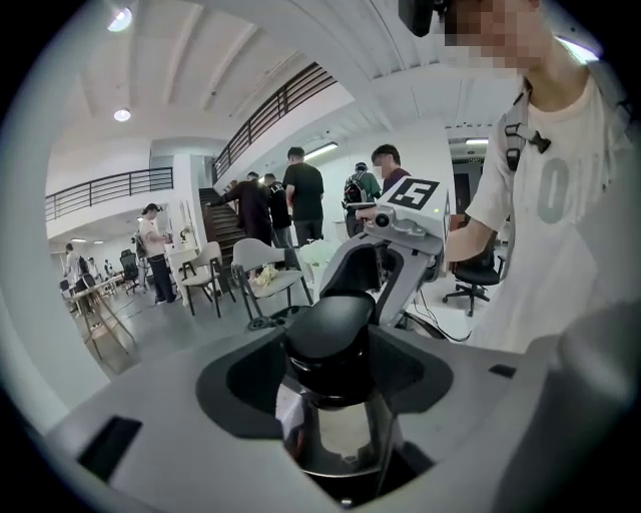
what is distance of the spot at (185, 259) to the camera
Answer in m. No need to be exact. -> About 1.7m
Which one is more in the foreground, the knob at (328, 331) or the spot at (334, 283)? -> The knob at (328, 331)
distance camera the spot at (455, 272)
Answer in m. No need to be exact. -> About 1.3m
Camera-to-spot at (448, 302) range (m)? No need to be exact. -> About 1.5m
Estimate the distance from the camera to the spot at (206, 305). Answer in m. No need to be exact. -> About 1.6m
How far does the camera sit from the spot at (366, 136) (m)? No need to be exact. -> About 2.5m
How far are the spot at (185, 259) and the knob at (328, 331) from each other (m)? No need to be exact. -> About 2.5m
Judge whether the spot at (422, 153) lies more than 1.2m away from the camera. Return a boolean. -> True
